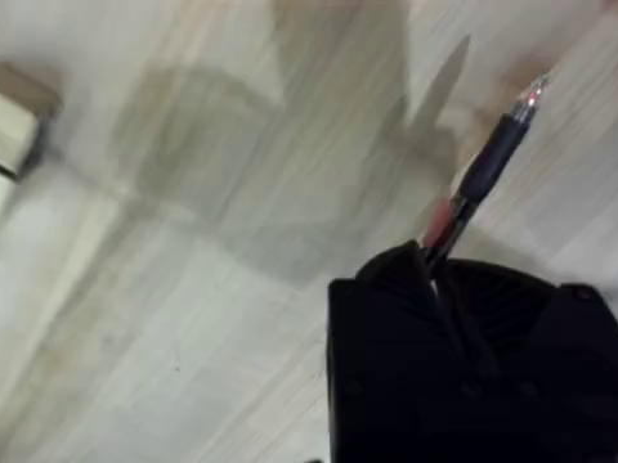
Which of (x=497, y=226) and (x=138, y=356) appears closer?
(x=497, y=226)

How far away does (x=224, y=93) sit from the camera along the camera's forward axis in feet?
0.73

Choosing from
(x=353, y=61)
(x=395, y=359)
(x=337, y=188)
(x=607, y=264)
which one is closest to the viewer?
(x=395, y=359)

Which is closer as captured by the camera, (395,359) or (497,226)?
(395,359)

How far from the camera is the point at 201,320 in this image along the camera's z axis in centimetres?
28.6

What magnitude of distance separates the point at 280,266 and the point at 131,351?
0.11 m

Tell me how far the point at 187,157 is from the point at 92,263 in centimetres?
8.4

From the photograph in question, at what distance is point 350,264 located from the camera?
275 mm

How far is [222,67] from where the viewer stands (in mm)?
217

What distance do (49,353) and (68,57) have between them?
178 millimetres

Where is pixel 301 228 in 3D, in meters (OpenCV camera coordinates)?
(-0.004, -0.002, 0.261)

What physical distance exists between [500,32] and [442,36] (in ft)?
0.09

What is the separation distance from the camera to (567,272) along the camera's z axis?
0.29 metres

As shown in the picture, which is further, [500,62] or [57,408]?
[57,408]

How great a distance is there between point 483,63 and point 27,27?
20.5cm

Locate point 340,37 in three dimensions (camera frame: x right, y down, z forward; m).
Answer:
(0.015, -0.088, 0.215)

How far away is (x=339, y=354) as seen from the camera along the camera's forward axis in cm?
13.7

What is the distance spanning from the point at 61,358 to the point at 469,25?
295mm

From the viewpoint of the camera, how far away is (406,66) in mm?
224

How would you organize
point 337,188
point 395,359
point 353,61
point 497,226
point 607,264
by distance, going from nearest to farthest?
point 395,359
point 353,61
point 337,188
point 497,226
point 607,264

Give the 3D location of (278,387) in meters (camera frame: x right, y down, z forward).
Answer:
(-0.020, 0.107, 0.320)

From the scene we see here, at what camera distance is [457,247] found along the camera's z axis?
0.28 m

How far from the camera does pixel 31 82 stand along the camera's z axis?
208mm
